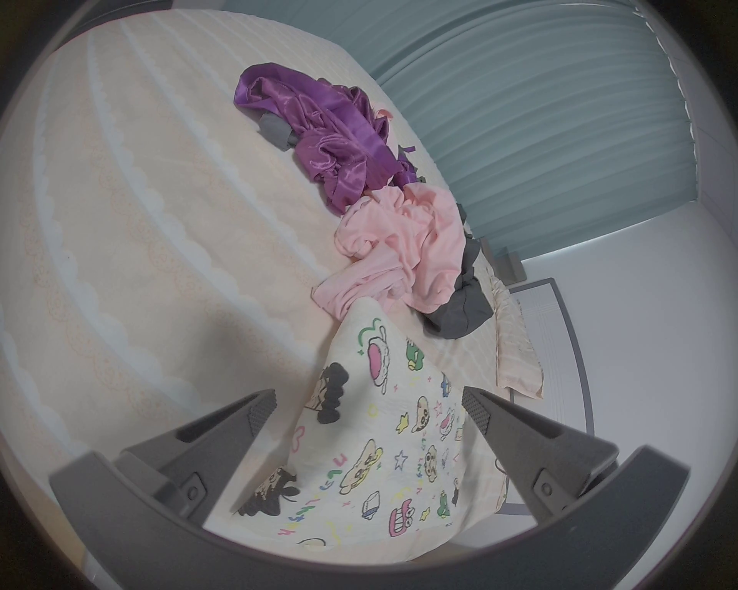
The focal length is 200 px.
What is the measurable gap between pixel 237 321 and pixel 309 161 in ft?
0.61

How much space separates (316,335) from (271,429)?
0.285ft

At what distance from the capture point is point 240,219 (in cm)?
14.7

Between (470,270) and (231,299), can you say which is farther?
(470,270)

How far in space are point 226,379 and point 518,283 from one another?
1808 millimetres

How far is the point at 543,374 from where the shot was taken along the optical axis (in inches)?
32.73

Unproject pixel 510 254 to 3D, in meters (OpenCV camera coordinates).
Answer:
(1.253, -0.366, 1.515)

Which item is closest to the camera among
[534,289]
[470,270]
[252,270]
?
[252,270]

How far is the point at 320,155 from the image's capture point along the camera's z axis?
7.61 inches

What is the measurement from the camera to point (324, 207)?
0.23 metres

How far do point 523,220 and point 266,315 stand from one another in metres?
1.80

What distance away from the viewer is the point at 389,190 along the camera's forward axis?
0.30 meters

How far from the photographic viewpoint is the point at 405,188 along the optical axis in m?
0.32

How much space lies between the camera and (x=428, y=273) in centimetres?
26.7

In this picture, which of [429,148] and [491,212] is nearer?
[429,148]

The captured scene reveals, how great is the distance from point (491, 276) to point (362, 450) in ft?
4.17

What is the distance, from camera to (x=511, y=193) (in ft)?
3.75

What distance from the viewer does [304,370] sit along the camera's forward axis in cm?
15.7

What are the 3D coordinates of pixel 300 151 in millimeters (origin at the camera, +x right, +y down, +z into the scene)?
(-79, -166, 191)

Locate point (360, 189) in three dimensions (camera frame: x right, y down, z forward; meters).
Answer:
(-0.010, -0.129, 0.224)

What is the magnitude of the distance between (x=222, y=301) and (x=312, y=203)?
0.492 feet

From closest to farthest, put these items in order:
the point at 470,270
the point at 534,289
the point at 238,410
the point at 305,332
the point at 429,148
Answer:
the point at 238,410 < the point at 305,332 < the point at 470,270 < the point at 429,148 < the point at 534,289

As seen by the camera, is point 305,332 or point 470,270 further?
point 470,270
